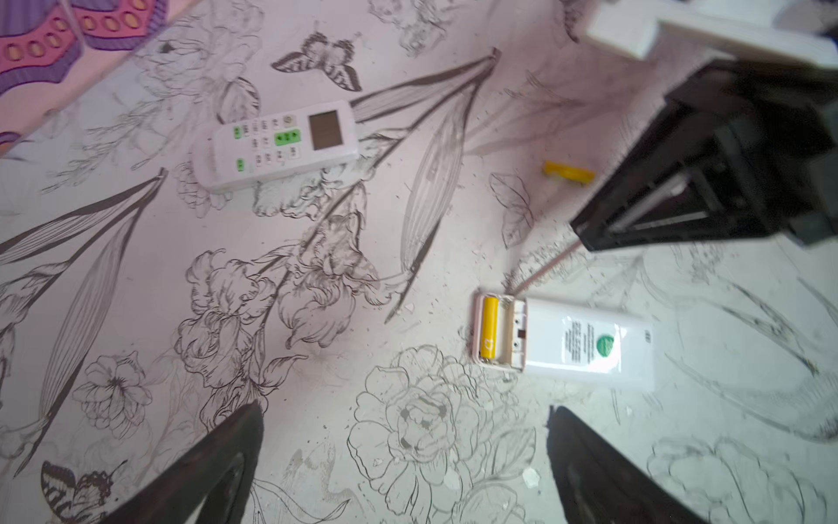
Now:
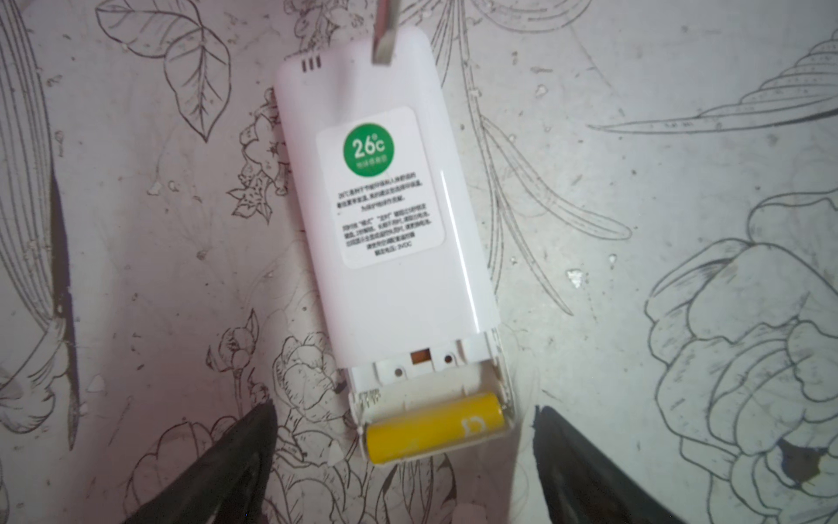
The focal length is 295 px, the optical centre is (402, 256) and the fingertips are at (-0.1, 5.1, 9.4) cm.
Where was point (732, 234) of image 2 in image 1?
[707, 443]
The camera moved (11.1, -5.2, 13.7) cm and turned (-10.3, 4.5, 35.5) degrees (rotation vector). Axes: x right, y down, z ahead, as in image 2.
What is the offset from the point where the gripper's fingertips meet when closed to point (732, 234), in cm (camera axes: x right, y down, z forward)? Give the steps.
Same point in image 1: (707, 443)
Lens distortion: small, but non-square pixels can throw off triangulation
Depth by eye ~ 10.3 cm
Right of the camera = (x - centre x) * depth / focal length = (732 - 402) * 10.3 / 295 = 11.5 cm
Down from the camera = (y - centre y) * depth / focal length = (234 - 256) * 10.3 / 295 = -0.8 cm
Offset = (right, down, depth) - fingertips = (11.5, -0.8, 10.3) - (-0.1, 5.1, 9.4) = (11.6, -5.9, 0.9) cm
Would closing now pinch that exact spot? no
